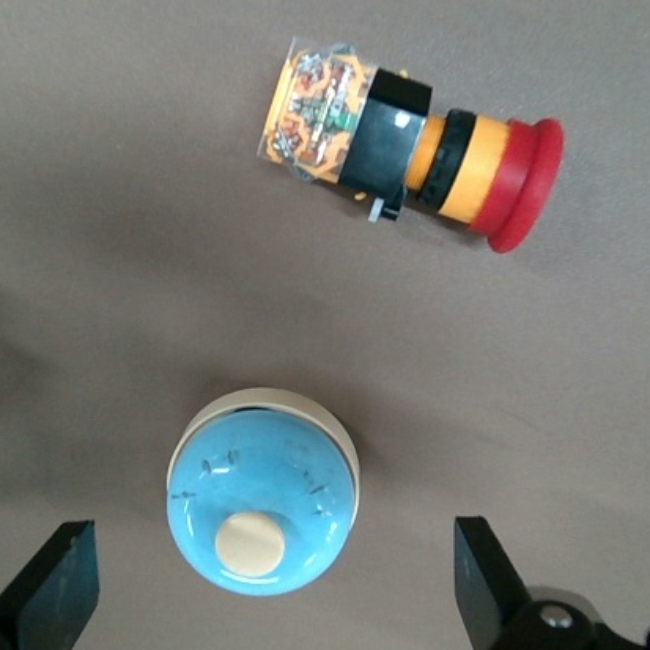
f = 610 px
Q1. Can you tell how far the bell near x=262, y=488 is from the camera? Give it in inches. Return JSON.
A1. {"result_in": 6.9}

